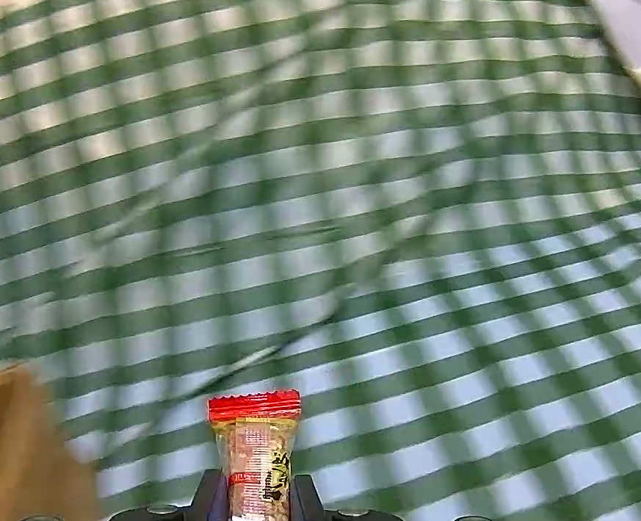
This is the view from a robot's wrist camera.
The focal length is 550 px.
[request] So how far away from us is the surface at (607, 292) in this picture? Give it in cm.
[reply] ~50.0 centimeters
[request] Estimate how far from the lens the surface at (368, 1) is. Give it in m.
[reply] ~0.614 meters
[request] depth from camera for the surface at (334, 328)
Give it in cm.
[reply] ~53.4 centimeters
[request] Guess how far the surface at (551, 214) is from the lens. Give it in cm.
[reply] ~62.6 centimeters
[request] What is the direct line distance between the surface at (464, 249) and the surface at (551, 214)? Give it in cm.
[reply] ~13.2 centimeters
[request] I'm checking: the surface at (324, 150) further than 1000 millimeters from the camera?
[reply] No
